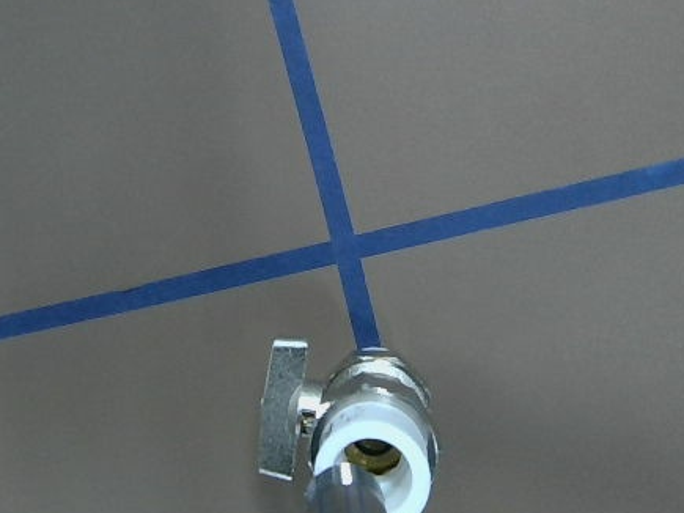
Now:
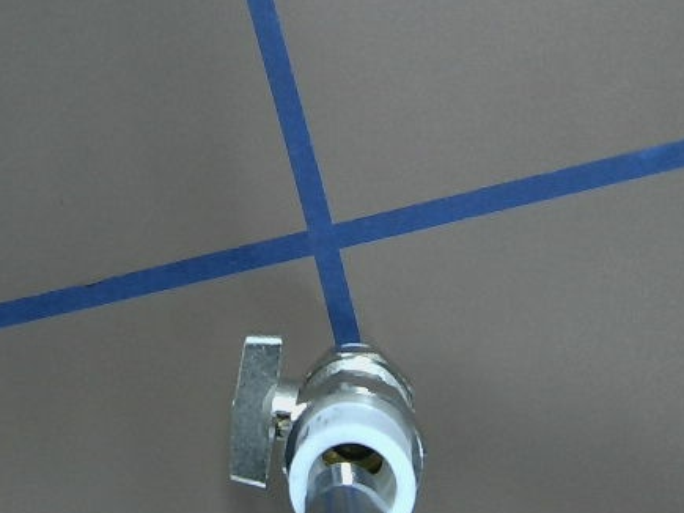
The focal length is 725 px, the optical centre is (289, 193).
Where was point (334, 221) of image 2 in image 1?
[355, 232]
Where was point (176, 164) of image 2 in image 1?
[208, 178]
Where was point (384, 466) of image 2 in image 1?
[402, 461]
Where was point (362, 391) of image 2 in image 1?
[381, 391]
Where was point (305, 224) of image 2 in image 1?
[329, 234]
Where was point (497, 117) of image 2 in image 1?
[510, 135]
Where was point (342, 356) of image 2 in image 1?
[362, 359]
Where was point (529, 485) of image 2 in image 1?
[539, 483]
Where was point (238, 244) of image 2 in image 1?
[265, 253]
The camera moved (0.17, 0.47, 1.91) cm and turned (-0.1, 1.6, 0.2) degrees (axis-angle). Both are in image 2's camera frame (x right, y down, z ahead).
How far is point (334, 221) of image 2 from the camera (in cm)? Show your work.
In image 1: (355, 232)
Lens distortion: small
With the camera's turn undone = (355, 232) rotated by (0.1, -1.6, -0.2) degrees = (335, 230)
Parallax in y = 230 − 221 = 9 px, too small to triangulate
Depth by eye ≈ 28.5 cm
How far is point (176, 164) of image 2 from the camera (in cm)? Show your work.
In image 1: (208, 178)
Lens distortion: small
With the camera's turn undone = (208, 178) rotated by (0.1, -1.6, -0.2) degrees = (187, 177)
Parallax in y = 177 − 164 = 13 px
Pixels from centre = 177 − 193 = -16 px
Depth = (focal length × move down − pixels from centre × move ahead) / parallax = (725 × 0.47 − (-16) × 1.91) / 13 = (340.75 − (-30.56)) / 13 = 371.31 / 13 = 28.6 cm
